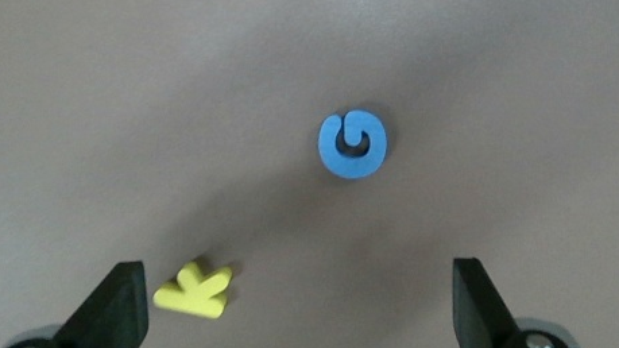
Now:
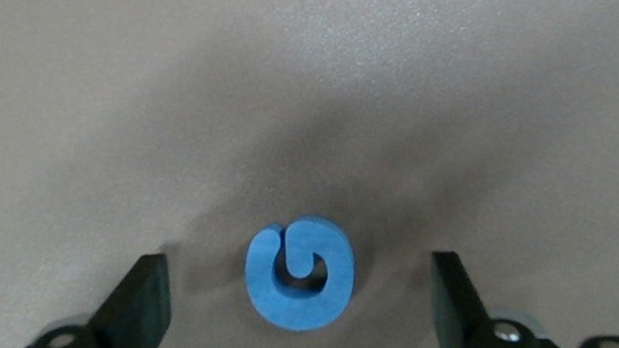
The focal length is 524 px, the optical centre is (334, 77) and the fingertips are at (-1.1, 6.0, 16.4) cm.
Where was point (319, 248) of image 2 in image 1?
[365, 128]
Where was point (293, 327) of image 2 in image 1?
[348, 176]
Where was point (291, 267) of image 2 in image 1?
[348, 139]
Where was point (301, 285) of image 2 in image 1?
[353, 150]
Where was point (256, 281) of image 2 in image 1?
[325, 147]
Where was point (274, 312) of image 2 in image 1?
[336, 166]
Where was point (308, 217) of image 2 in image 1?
[358, 109]
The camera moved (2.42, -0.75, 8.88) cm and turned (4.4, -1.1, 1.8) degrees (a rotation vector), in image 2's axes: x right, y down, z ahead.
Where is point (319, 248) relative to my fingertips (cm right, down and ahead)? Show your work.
Same point in image 1: (365, 128)
Lens distortion: small
With the camera's turn undone = (365, 128) rotated by (-4.4, 1.1, -1.8) degrees = (378, 168)
Parallax in y = 168 - 248 = -80 px
Pixels from centre = 168 - 77 = 91 px
Depth = (focal length * move down - pixels from centre * move ahead) / parallax = (524 * (-0.75) - 91 * 8.88) / (-80) = (-393 - 808.08) / (-80) = -1201.08 / (-80) = 15.0 cm
Right of the camera = (x - centre x) * depth / focal length = (319 - 334) * 15.0 / 524 = -0.4 cm
Down from the camera = (y - centre y) * depth / focal length = (248 - 77) * 15.0 / 524 = 4.9 cm
From the fingertips = (right, down, depth) - fingertips = (-0.4, 4.9, 15.0) - (-1.1, 6.0, 16.4) = (0.7, -1.1, -1.4) cm
Between the fingers? maybe
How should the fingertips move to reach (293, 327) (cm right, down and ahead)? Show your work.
Same point in image 1: (348, 176)
Lens distortion: small
With the camera's turn undone = (348, 176) rotated by (-4.4, 1.1, -1.8) degrees = (362, 218)
Parallax in y = 218 - 327 = -109 px
Pixels from centre = 218 - 77 = 141 px
Depth = (focal length * move down - pixels from centre * move ahead) / parallax = (524 * (-0.75) - 141 * 8.88) / (-109) = (-393 - 1252.08) / (-109) = -1645.08 / (-109) = 15.1 cm
Right of the camera = (x - centre x) * depth / focal length = (293 - 334) * 15.1 / 524 = -1.2 cm
Down from the camera = (y - centre y) * depth / focal length = (327 - 77) * 15.1 / 524 = 7.2 cm
From the fingertips = (right, down, depth) - fingertips = (-1.2, 7.2, 15.1) - (-1.1, 6.0, 16.4) = (-0.1, 1.2, -1.3) cm
Between the fingers? maybe
